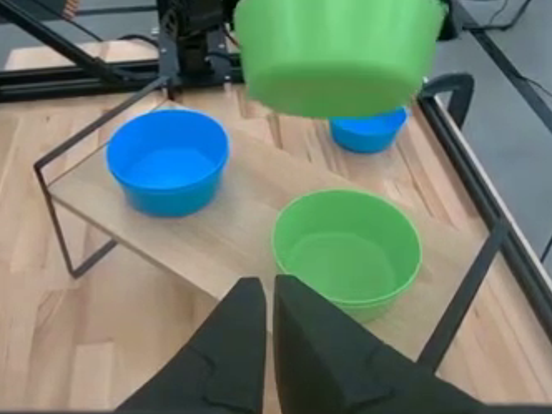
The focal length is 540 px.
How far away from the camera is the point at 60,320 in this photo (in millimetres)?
602

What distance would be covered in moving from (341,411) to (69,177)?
1.812 ft

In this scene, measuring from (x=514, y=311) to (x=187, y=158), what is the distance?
40.5cm

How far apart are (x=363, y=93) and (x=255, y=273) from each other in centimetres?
22.3

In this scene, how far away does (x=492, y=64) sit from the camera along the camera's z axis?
2635mm

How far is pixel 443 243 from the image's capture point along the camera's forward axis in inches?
20.44

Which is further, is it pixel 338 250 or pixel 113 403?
pixel 113 403

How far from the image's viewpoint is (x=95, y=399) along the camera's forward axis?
539mm

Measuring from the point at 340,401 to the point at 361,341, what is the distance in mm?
14

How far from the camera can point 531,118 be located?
2.332m

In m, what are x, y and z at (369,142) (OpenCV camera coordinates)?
(0.133, -0.094, 0.798)

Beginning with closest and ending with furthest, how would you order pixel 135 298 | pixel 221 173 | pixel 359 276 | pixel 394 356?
pixel 394 356, pixel 359 276, pixel 221 173, pixel 135 298

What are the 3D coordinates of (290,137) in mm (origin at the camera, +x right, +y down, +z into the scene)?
(20, -109, 847)

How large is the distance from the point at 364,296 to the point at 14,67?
0.833 metres

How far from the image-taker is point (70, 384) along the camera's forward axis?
0.549m

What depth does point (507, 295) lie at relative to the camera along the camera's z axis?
652 millimetres

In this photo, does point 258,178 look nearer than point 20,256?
Yes

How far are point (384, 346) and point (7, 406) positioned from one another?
22.45 inches

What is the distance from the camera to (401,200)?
0.760 m

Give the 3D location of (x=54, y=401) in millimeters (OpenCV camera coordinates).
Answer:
(-230, 201, 535)

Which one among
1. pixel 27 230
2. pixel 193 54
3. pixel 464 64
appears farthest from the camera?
pixel 464 64

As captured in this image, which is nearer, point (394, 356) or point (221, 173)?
point (394, 356)

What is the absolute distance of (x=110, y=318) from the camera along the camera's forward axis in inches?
23.91
